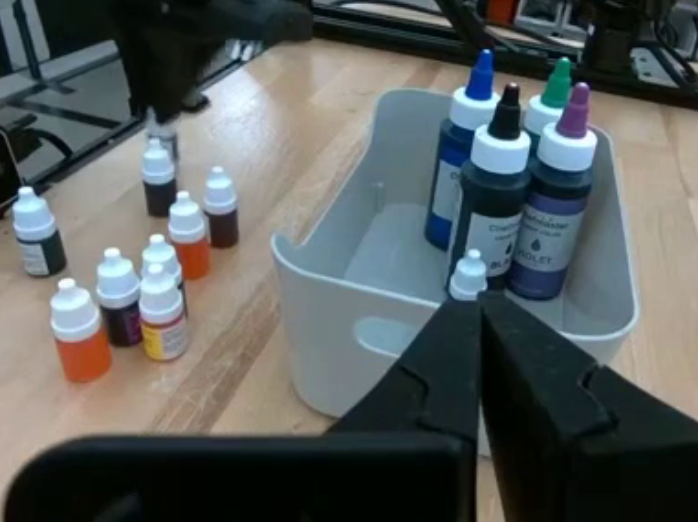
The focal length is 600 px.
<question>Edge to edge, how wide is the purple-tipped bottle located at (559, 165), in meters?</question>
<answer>Looks like 0.028 meters.</answer>
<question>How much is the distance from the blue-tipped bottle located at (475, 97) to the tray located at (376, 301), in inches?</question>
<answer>Around 5.9 inches, point to point.</answer>
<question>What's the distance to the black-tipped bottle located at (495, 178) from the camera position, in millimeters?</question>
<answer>Around 285 millimeters.</answer>
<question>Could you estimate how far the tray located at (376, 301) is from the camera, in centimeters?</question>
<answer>That's 20.3 centimeters.</answer>
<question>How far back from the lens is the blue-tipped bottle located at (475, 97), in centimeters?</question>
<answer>Its depth is about 31.6 centimeters.</answer>
